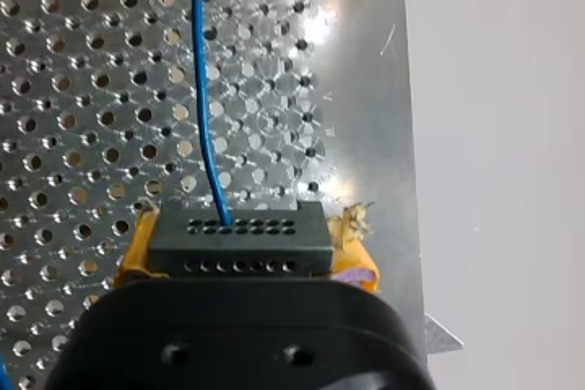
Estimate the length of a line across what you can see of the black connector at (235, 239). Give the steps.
Physical size ≈ 4.4 cm
Edge pixels: (151, 239), (330, 239)
Size in the image = 330 - 151 = 179 px
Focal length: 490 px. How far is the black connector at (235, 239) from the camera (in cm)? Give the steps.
Distance = focal length × physical size / size in the image = 490 × 4.4 / 179 = 12.0 cm
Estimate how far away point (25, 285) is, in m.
0.267
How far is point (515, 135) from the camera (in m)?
0.318
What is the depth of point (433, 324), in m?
0.323
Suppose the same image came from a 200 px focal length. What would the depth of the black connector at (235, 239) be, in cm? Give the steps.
Distance = focal length × physical size / size in the image = 200 × 4.4 / 179 = 4.9 cm
